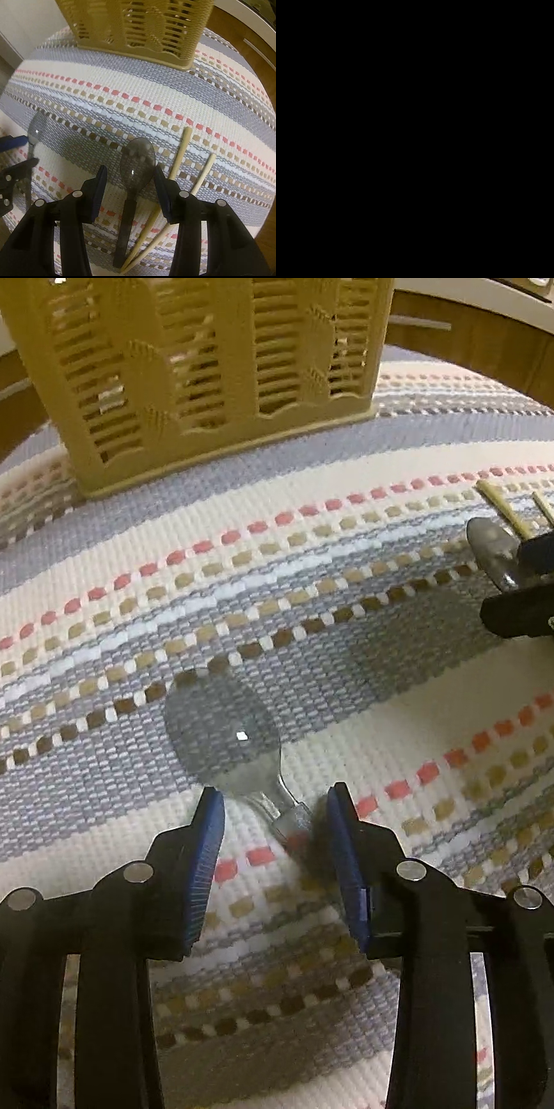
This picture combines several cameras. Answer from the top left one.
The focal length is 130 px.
Input: How far is it from the point at <147, 117> over to the dark spoon seen at <135, 168>?
A) 9.0 centimeters B) 5.3 centimeters
Output: B
Input: Please compute the straight-line distance between the point at <28, 171> and the point at <206, 106>.
A) 23.9 centimeters B) 7.3 centimeters C) 10.8 centimeters D) 16.1 centimeters
Output: A
Input: i need the depth for the dark spoon seen at <135, 168>
A) 6.4 centimeters B) 12.1 centimeters C) 3.4 centimeters
Output: B
Input: In this picture, how far from the camera is the point at <172, 241>?
A) 19.4 centimeters B) 6.3 centimeters C) 11.1 centimeters
Output: C
Input: Is the point at <225, 105> in excess of 6 centimeters from the lens?
A) No B) Yes
Output: B
Input: What's the range from the camera to the point at <113, 128>?
A) 4.1 centimeters B) 7.4 centimeters C) 24.3 centimeters D) 13.4 centimeters
Output: D
Input: How far is the point at <113, 128> located from the point at <177, 84>?
A) 79.0 centimeters B) 38.4 centimeters C) 18.7 centimeters D) 9.1 centimeters
Output: D
